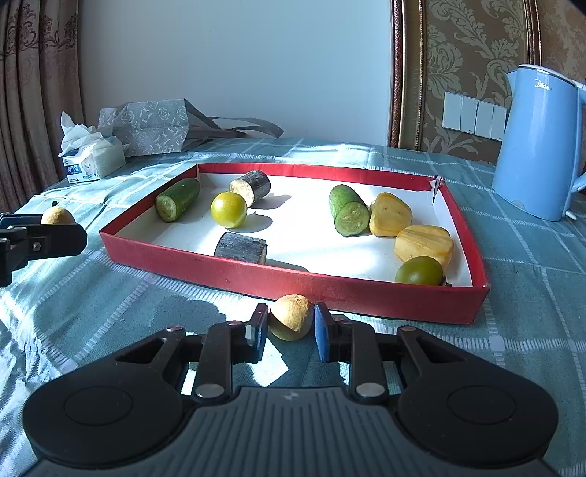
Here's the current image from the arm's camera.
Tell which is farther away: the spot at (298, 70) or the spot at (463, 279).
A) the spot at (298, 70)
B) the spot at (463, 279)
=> A)
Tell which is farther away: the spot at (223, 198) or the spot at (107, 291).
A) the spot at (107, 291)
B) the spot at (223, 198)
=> B)
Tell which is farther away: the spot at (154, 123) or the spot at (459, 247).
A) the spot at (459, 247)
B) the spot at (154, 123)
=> B)
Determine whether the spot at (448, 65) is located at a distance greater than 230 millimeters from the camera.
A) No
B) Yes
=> B)
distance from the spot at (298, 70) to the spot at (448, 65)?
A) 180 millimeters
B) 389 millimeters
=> B)
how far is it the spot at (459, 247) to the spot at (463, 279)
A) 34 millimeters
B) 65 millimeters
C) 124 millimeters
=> A)
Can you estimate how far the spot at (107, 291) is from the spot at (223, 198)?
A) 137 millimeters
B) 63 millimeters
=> A)
